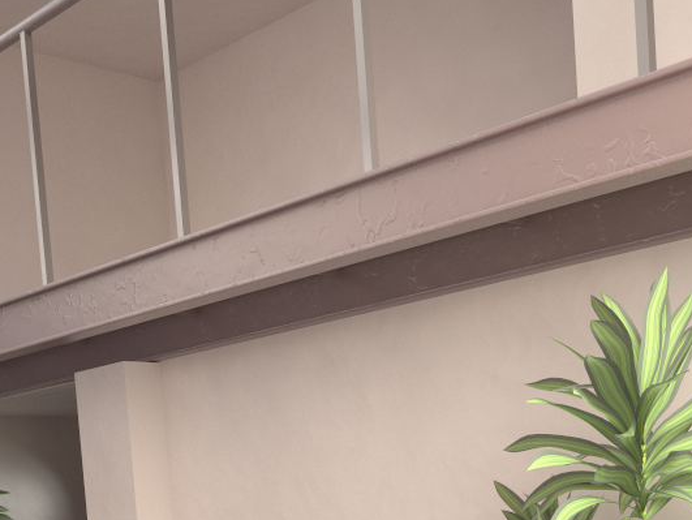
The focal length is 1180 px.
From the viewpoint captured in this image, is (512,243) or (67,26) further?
(67,26)

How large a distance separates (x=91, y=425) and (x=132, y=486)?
1.31 feet

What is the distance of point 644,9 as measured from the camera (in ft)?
9.35

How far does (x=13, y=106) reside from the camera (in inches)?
307

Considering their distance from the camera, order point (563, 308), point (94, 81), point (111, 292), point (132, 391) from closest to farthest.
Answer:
point (563, 308)
point (111, 292)
point (132, 391)
point (94, 81)

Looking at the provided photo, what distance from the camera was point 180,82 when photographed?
8.44 m

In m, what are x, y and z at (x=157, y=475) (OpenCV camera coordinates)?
(-0.83, 0.92, 5.17)

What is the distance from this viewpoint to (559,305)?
3785mm

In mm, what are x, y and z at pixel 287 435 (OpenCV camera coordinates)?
(-234, 673, 4661)

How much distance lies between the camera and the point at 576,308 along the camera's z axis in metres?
3.74

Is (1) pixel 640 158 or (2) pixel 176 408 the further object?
(2) pixel 176 408

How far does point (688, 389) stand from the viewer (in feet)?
11.2

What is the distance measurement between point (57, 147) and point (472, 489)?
15.7 ft

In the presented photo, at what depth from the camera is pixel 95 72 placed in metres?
8.29

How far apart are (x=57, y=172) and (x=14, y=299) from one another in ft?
10.8

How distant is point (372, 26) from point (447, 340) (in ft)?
11.2

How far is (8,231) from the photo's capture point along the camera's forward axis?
758 centimetres

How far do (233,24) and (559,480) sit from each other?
536 centimetres

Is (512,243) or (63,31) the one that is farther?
(63,31)

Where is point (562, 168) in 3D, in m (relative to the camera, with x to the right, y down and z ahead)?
(0.52, -0.21, 2.96)

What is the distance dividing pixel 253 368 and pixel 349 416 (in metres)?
0.59

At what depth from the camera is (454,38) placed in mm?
6706

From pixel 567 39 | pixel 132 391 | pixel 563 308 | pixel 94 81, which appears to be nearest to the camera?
pixel 563 308
